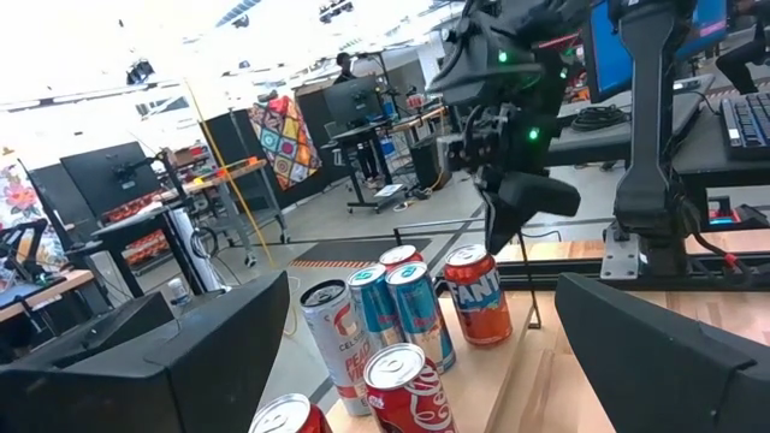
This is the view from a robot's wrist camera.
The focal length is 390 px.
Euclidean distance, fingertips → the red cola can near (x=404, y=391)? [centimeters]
It's 22.6cm.
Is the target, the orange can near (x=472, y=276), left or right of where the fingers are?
Right!
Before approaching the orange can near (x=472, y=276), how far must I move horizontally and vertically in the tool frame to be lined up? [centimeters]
You'd move 8.7cm right and 16.4cm down.
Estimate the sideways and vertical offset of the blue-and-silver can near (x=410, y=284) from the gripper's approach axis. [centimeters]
The gripper should go 1.4cm right and 16.6cm down.
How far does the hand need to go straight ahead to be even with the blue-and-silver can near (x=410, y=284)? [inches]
11.7in more.
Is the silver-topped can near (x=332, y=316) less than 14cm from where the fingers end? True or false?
false
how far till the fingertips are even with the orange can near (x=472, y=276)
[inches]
About 12.4in, forward only.
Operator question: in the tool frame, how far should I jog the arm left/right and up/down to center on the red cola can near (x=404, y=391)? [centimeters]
The gripper should go 0.2cm right and 17.5cm down.
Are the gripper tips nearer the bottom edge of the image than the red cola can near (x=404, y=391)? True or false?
False.
